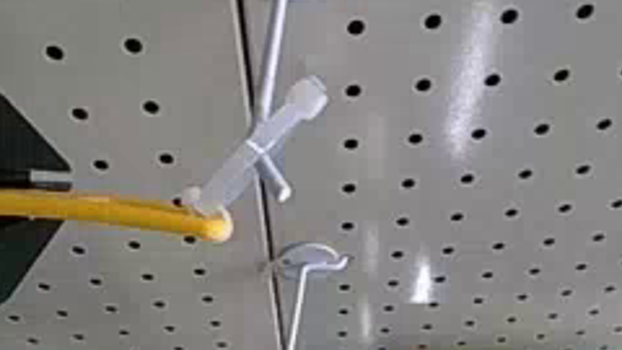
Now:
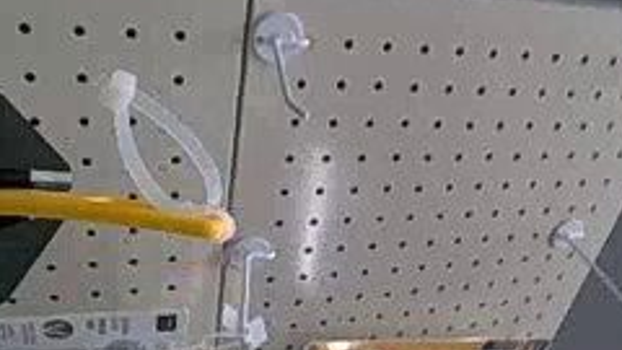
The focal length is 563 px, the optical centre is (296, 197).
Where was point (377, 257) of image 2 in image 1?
[507, 258]
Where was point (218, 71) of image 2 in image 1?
[198, 23]
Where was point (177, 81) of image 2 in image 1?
[131, 48]
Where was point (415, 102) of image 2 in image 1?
[586, 36]
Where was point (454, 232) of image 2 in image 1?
out of view
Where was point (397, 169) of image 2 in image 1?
[545, 146]
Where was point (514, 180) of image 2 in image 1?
out of view
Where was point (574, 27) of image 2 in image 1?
out of view
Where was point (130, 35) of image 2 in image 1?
out of view
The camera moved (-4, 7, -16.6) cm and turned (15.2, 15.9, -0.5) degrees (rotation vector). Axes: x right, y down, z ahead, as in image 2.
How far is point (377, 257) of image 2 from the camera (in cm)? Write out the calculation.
Same point in image 1: (507, 258)
Lens distortion: small
With the camera's turn undone = (507, 258) rotated by (-15.2, -15.9, 0.5) degrees = (348, 410)
Parallax in y = 410 − 257 = 153 px
Pixels from centre = 410 − 197 = 213 px
Depth = (focal length × move down − pixels from centre × move ahead) ÷ parallax = (563 × 7 − 213 × (-16.6)) ÷ 153 = (3941 − (-3535.8)) ÷ 153 = 7476.8 ÷ 153 = 48.9 cm
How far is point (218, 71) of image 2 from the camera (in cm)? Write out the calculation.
Same point in image 1: (198, 23)
Lens distortion: small
With the camera's turn undone = (198, 23) rotated by (-15.2, -15.9, 0.5) degrees = (33, 169)
Parallax in x = 33 − 218 = -185 px
Pixels from centre = 33 − 296 = -263 px
Depth = (focal length × move right − pixels from centre × move ahead) ÷ parallax = (563 × (-4) − (-263) × (-16.6)) ÷ (-185) = (-2252 − 4365.8) ÷ (-185) = -6617.8 ÷ (-185) = 35.8 cm
